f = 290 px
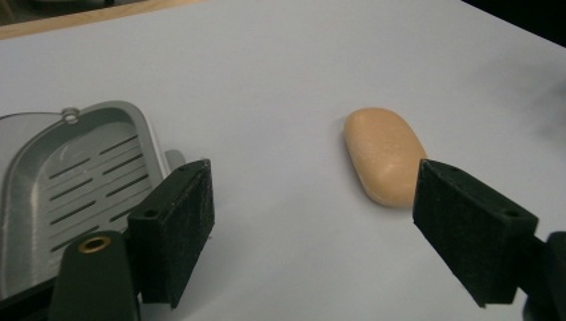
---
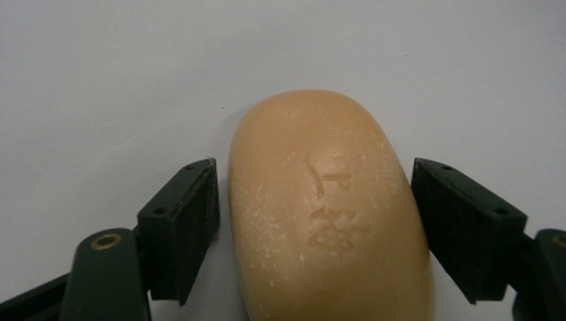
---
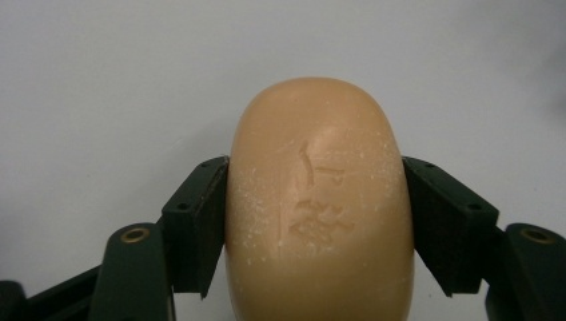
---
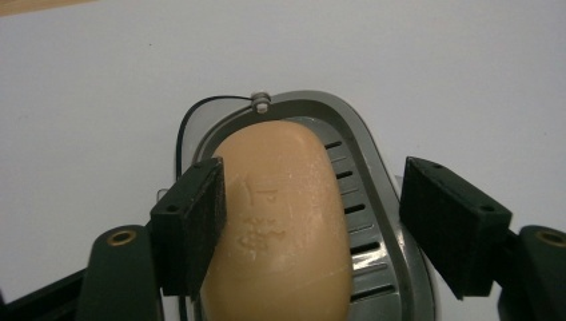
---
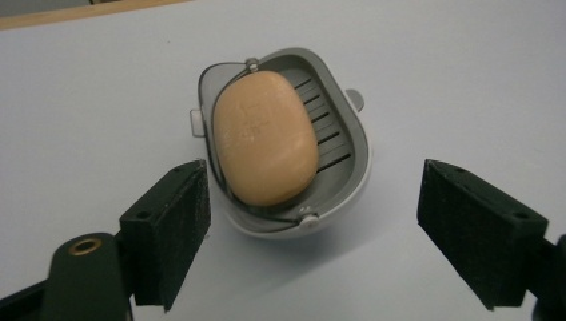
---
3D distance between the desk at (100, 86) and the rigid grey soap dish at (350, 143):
22 centimeters
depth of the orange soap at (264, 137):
16 centimeters
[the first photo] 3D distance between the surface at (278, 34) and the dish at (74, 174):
27 centimeters
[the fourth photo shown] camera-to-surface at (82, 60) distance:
22 centimeters
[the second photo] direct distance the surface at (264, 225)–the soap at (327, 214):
2 centimeters
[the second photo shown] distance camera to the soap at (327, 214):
8 centimeters
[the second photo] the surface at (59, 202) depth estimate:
10 centimeters
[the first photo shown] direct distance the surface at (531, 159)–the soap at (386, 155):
15 centimeters
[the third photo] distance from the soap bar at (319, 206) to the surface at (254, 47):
16 centimeters
